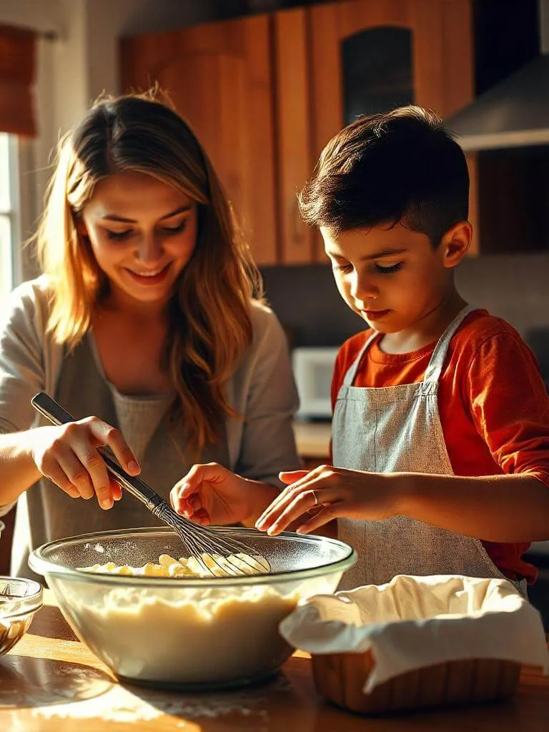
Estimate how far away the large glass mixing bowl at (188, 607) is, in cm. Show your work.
Edges: (30, 554), (355, 563)
Physical size: about 29.4 cm
Size in pixels = sqrt((355 - 30)^2 + (563 - 554)^2) = 325 px
Focal length: about 1090 px
Distance from the camera = focal length * physical size / size in pixels = 1090 * 29.4 / 325 = 98.6 cm
